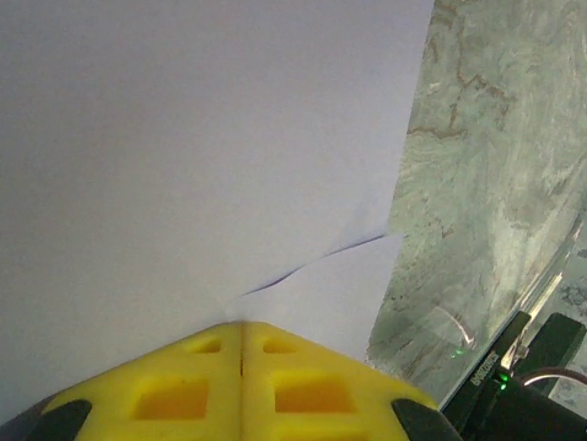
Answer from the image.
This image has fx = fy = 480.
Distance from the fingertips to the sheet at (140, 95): 5.7 centimeters.
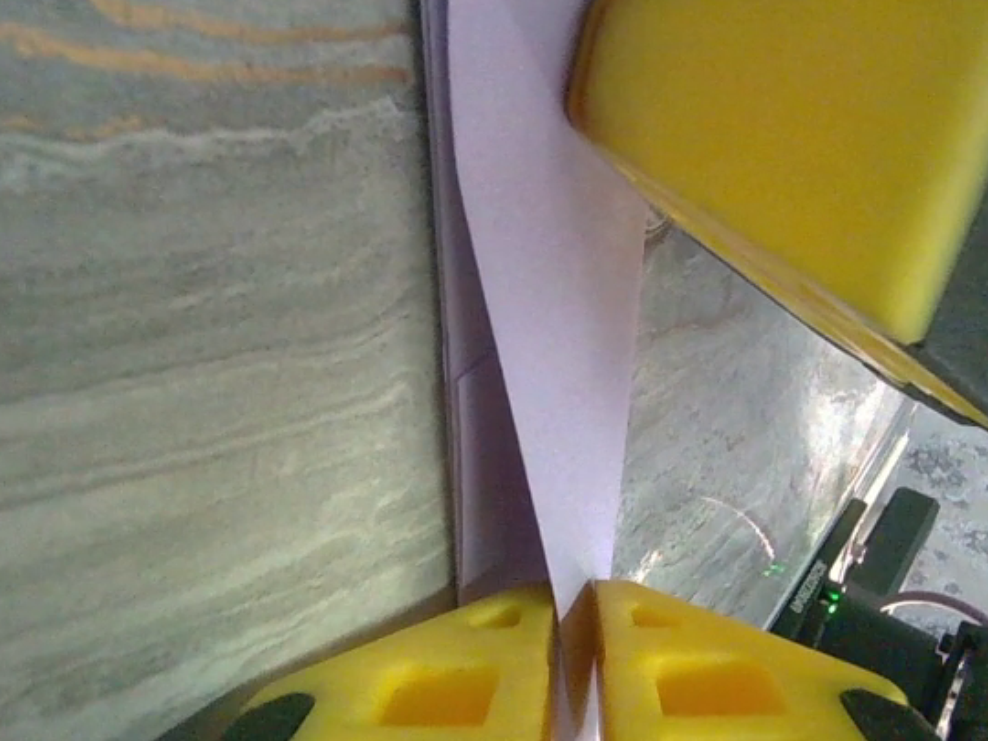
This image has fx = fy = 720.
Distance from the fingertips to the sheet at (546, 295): 4.3 centimeters.
